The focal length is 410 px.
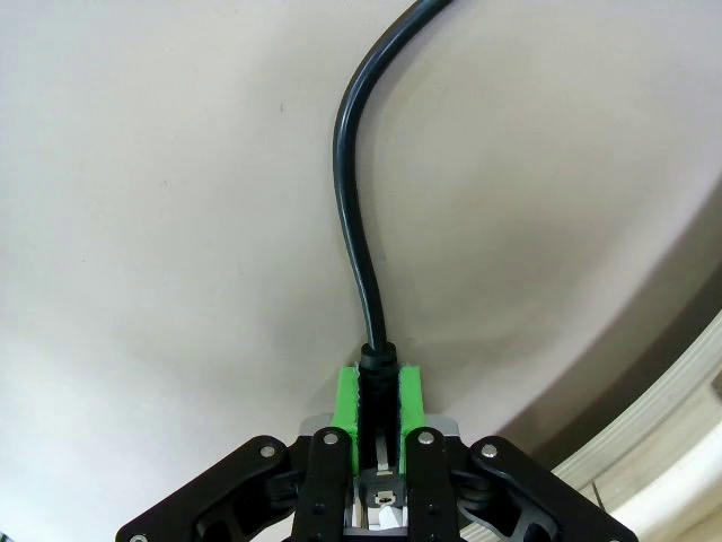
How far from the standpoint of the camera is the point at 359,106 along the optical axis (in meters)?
0.106

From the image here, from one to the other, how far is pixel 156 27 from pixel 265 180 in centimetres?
6.2

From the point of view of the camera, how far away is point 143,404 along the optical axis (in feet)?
0.565

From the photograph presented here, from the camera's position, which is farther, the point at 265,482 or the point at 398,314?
the point at 398,314

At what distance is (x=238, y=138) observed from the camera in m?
0.114

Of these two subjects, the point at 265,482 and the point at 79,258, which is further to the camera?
the point at 79,258

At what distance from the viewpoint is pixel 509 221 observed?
0.124m

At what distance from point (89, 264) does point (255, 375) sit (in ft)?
0.266

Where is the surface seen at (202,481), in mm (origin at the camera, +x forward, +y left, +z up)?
(86, 39, -49)

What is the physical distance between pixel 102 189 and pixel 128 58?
0.154 feet

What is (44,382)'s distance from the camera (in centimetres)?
17.2

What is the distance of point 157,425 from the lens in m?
0.179

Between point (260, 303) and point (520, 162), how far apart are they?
9.9cm

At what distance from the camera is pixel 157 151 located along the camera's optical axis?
4.56 inches

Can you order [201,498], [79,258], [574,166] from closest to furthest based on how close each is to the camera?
[201,498], [574,166], [79,258]

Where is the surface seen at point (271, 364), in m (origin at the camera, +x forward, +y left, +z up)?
(0.155, 0.035, -0.033)

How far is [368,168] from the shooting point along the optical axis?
0.386 feet

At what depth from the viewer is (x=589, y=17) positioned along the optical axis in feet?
0.296

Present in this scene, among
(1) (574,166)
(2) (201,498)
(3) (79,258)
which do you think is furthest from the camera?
(3) (79,258)

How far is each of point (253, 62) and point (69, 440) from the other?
0.245 m

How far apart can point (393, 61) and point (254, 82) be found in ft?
0.131

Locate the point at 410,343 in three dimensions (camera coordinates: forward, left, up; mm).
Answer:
(147, -18, -23)
